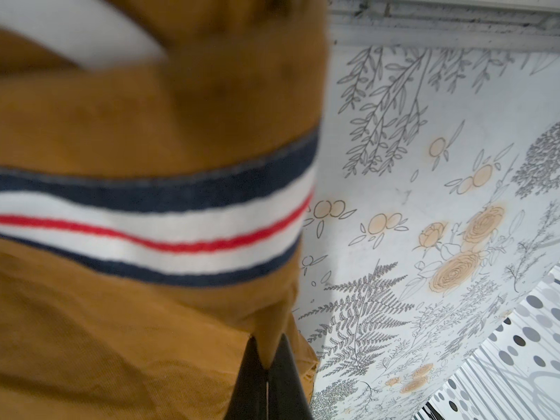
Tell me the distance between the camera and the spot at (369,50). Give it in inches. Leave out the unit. 3.4
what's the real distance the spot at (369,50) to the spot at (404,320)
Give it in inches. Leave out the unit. 7.9
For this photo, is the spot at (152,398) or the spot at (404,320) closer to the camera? spot at (152,398)
